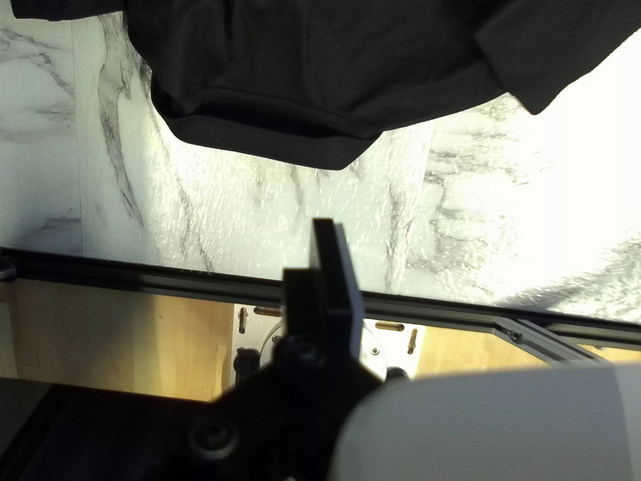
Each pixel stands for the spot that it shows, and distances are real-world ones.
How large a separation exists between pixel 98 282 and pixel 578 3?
0.461m

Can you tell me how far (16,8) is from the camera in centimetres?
44.6

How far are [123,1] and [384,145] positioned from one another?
243 mm

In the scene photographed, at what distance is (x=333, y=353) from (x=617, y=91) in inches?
18.29

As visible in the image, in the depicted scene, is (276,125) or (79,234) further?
(79,234)

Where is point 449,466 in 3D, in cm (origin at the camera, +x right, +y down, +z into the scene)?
(1.5, 2.6, 6.7)

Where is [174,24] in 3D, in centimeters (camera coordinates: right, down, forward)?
(-10.6, -15.7, 41.3)

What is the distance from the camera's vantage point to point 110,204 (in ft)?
1.718

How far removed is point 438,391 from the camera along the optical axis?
76 millimetres

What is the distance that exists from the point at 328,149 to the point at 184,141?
122 mm

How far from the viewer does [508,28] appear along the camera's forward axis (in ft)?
1.423

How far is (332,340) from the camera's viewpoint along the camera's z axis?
0.106 metres

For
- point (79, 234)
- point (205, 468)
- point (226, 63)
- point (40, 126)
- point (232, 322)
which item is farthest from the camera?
point (232, 322)

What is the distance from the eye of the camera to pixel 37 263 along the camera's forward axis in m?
0.540

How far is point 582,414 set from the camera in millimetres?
74

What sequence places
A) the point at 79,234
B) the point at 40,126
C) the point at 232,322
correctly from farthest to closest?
the point at 232,322
the point at 79,234
the point at 40,126

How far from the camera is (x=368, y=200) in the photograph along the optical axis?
52.0 cm

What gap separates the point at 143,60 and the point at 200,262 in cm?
19.0

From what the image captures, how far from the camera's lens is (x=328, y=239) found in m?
0.129

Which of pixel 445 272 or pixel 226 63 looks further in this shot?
pixel 445 272

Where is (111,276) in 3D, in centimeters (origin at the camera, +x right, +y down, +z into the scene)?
(-20.2, 3.5, 54.2)

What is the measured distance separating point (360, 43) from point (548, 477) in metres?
0.425

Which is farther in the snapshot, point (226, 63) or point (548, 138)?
point (548, 138)
